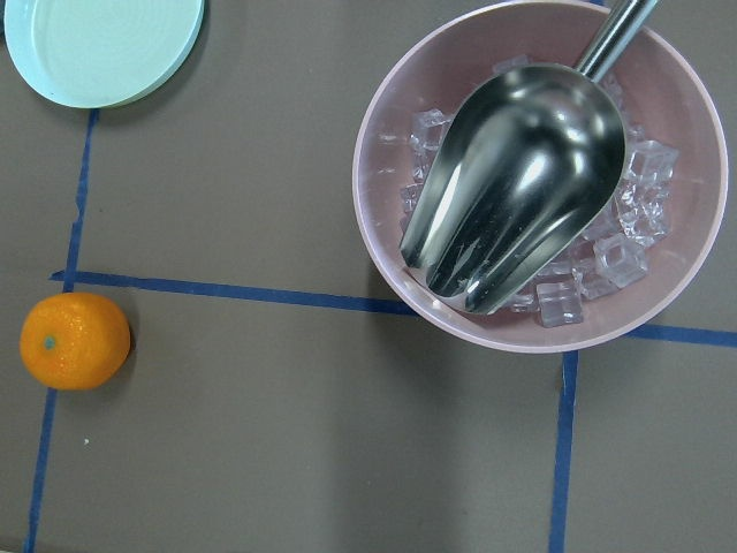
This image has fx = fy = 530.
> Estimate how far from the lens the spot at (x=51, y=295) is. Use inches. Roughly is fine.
It's about 18 inches away.
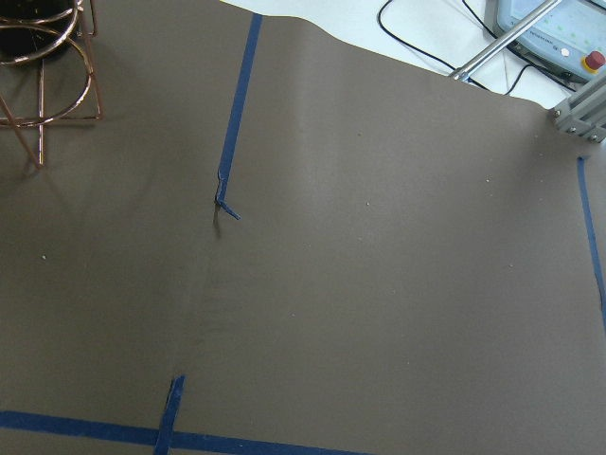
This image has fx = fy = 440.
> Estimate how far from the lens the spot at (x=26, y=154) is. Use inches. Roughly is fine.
It's about 13 inches away.
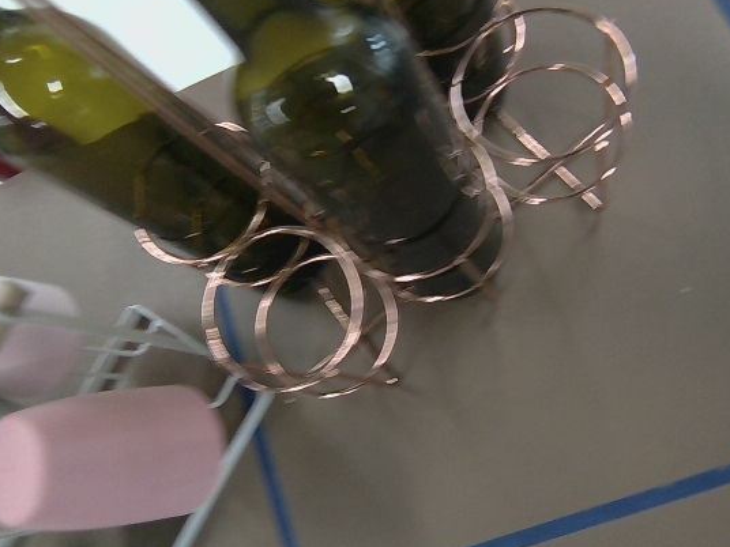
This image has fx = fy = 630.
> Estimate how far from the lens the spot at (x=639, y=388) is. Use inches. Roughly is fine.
It's about 14 inches away.
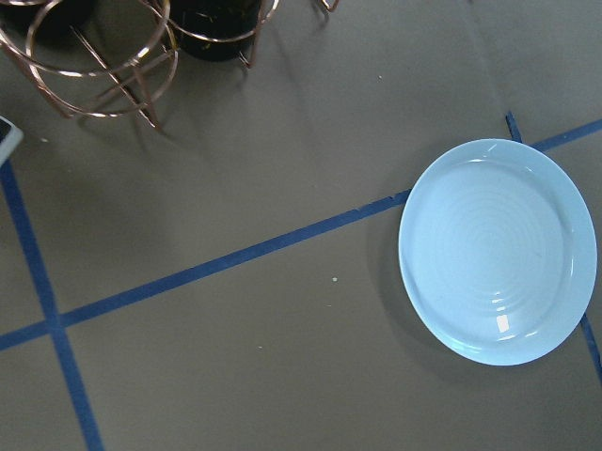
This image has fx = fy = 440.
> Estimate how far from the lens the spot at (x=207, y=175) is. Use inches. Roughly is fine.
It's about 13 inches away.
